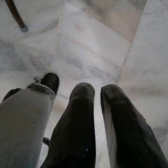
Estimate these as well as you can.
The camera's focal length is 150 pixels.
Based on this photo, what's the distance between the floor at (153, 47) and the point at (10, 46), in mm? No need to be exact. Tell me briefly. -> Roughly 603 mm.
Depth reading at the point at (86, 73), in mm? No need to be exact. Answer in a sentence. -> It's 648 mm away.
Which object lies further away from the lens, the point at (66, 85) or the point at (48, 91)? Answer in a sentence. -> It would be the point at (66, 85).
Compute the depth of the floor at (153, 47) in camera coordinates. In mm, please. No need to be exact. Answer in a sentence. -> It's 657 mm away.
